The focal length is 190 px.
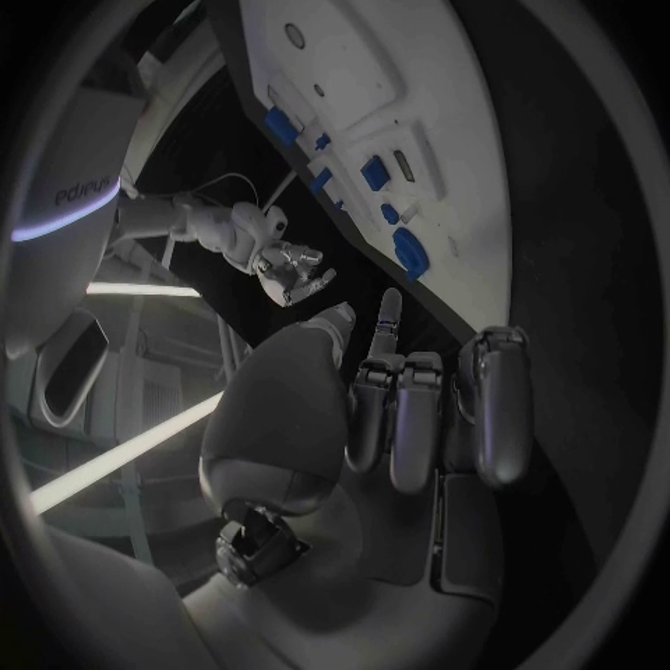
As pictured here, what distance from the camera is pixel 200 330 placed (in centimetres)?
263.9

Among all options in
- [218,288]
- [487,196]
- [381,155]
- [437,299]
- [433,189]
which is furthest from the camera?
[218,288]

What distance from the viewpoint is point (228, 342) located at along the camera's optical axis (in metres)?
2.553

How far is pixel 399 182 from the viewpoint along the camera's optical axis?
0.140 m

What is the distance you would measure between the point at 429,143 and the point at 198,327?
3.465 metres

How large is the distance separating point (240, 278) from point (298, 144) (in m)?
1.157

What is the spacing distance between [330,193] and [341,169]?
133 millimetres

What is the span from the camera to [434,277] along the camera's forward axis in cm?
23.6

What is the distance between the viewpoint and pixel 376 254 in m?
0.471

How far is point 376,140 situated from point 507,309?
15.9 centimetres

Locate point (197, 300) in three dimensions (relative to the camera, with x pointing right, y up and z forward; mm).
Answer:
(-2263, 459, 2544)

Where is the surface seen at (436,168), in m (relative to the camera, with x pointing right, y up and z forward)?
(0.068, 0.094, 0.102)

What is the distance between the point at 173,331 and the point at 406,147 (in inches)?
127.95

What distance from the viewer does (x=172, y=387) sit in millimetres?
1751

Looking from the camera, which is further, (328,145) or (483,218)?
(328,145)

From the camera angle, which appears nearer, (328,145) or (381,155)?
(381,155)

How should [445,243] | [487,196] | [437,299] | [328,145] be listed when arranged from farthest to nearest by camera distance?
[437,299] → [328,145] → [445,243] → [487,196]

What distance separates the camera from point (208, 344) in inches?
104.68

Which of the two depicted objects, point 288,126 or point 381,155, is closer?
point 381,155

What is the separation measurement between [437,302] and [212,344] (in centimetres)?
327.2

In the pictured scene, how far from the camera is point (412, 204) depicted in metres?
0.160

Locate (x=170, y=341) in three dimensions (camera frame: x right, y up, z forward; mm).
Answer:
(-2367, -56, 2071)

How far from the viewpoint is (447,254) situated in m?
0.170
